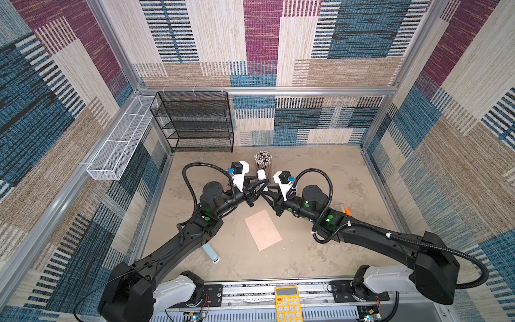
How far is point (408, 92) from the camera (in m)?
0.890
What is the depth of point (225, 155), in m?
1.192
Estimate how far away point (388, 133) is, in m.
1.040
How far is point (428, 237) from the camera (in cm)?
45.0
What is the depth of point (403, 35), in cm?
80.3
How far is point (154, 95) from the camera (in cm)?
91.2
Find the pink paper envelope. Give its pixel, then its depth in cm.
(261, 227), 91.3 cm
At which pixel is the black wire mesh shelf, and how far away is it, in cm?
(190, 121), 111.4 cm
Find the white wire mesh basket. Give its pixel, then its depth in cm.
(134, 120), 87.2 cm
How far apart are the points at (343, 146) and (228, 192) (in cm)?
88.6
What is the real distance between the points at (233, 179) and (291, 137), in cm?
69.5
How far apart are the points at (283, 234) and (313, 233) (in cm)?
33.2
